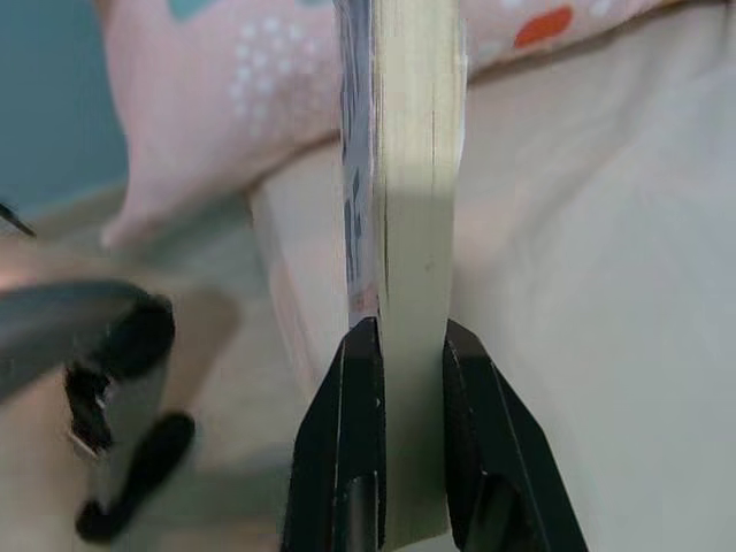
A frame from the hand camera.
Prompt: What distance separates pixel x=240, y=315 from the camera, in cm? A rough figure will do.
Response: It's roughly 85 cm from the lens.

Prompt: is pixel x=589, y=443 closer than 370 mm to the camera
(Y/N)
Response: Y

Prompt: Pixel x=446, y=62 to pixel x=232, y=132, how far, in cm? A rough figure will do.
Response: That's roughly 22 cm.

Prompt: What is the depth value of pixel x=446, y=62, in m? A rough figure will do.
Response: That's 0.09 m.

